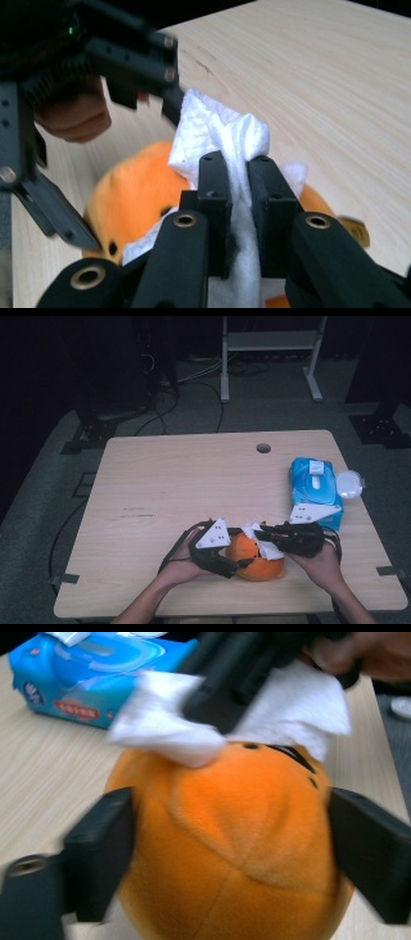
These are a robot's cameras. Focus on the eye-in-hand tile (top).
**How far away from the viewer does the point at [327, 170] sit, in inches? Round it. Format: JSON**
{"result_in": 10}

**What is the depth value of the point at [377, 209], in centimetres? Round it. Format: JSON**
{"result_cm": 22}

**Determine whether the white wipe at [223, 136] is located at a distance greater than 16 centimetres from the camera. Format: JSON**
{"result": false}

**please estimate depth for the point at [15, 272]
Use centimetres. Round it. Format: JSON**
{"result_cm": 21}

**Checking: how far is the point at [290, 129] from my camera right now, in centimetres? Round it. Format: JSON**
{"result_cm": 29}

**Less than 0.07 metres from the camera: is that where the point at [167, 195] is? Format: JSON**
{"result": false}

